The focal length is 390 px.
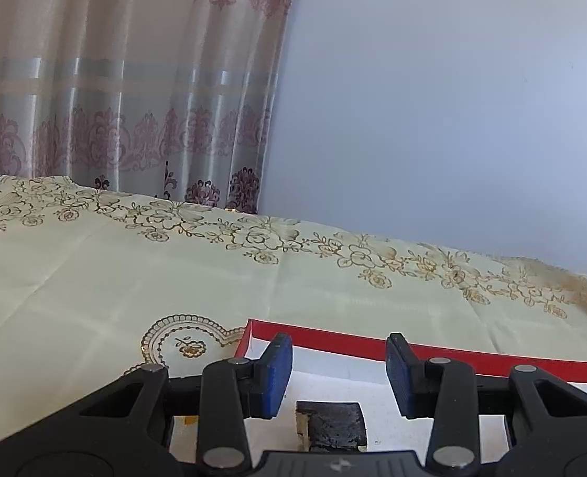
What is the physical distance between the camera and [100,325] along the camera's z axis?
26.6cm

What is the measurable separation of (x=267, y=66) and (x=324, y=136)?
11.23 inches

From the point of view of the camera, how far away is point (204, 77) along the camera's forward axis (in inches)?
38.61

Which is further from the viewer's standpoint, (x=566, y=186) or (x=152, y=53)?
(x=566, y=186)

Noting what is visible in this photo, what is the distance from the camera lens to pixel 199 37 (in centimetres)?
89.4

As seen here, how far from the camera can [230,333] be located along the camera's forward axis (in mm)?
290

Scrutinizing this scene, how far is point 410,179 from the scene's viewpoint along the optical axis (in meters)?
1.056

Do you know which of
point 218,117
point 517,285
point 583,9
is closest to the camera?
point 517,285

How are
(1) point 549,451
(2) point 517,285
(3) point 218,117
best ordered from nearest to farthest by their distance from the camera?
1. (1) point 549,451
2. (2) point 517,285
3. (3) point 218,117

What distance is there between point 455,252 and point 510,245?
1.925 ft

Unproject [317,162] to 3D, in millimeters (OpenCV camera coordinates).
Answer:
(71, -230, 1166)

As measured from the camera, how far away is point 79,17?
1.998ft

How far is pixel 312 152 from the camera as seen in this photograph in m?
1.167

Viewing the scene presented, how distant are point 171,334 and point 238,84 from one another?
945 millimetres

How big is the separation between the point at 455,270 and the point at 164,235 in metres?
0.347

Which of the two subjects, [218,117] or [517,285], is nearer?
[517,285]

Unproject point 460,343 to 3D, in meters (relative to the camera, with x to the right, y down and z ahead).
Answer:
(0.148, 0.094, 0.319)

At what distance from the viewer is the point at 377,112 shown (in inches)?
41.00

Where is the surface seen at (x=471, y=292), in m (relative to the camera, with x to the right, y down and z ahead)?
(0.203, 0.061, 0.413)

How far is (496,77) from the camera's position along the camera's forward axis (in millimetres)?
855

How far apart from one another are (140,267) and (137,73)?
22.91 inches

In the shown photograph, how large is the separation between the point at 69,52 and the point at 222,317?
672 millimetres

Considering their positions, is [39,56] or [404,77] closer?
[39,56]
